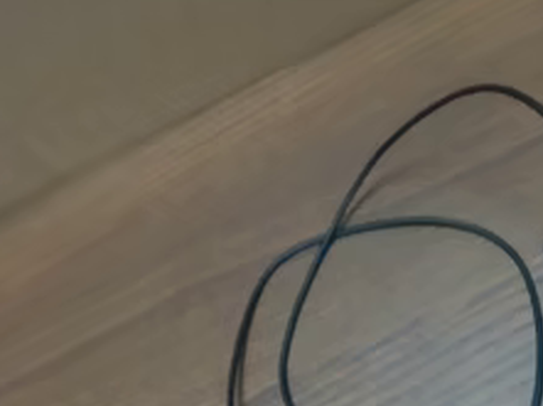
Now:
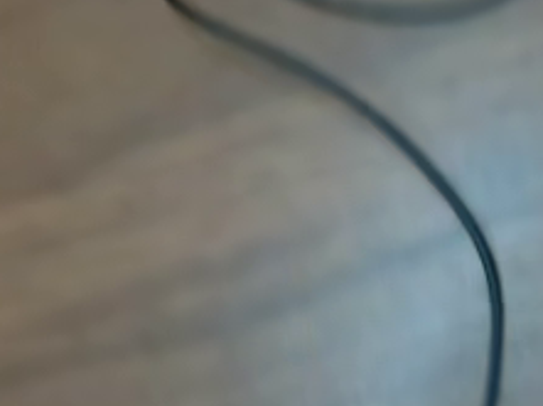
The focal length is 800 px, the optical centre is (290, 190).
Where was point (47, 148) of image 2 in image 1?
out of view
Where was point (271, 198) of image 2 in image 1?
out of view
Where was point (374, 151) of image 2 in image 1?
out of view
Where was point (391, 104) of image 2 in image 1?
out of view
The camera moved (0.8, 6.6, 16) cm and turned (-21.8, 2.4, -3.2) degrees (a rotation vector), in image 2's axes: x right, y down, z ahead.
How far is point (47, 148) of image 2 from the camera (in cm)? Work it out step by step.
In image 1: out of view, so can't triangulate
Estimated depth ≈ 38.1 cm
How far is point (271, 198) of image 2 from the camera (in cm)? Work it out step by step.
In image 1: out of view, so can't triangulate
Estimated depth ≈ 34.3 cm
